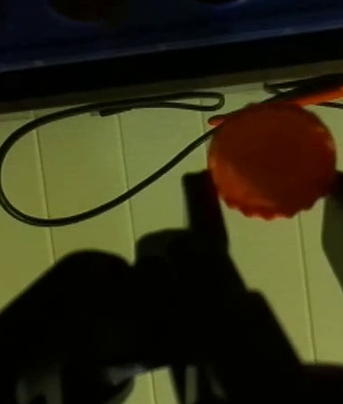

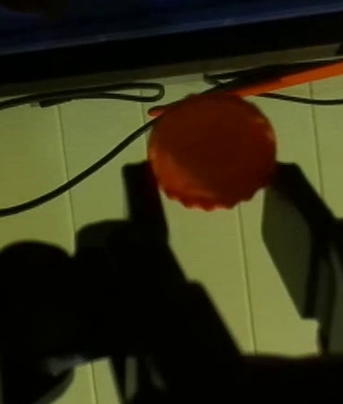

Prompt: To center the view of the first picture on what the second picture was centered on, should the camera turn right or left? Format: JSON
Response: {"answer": "right"}

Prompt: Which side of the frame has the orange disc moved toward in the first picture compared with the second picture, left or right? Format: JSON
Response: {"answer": "right"}

